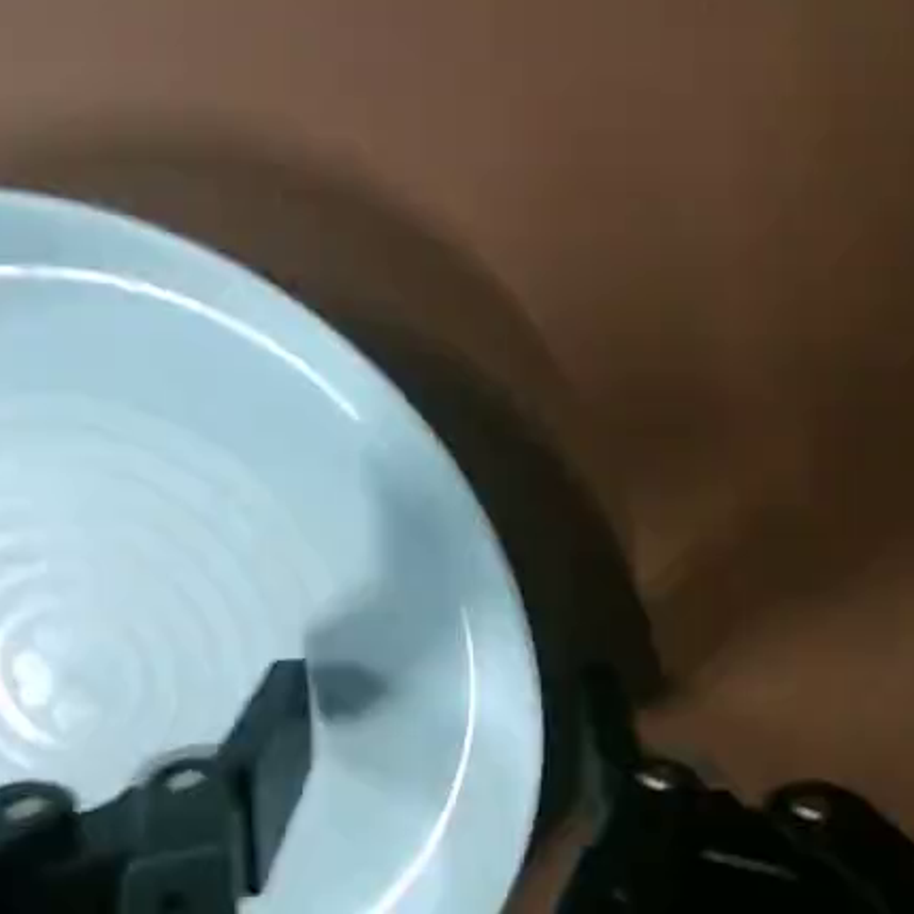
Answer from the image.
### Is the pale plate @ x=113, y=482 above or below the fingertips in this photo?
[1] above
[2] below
1

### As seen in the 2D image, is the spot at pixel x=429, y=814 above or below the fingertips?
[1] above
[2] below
2

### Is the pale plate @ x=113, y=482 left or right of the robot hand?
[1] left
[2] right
1

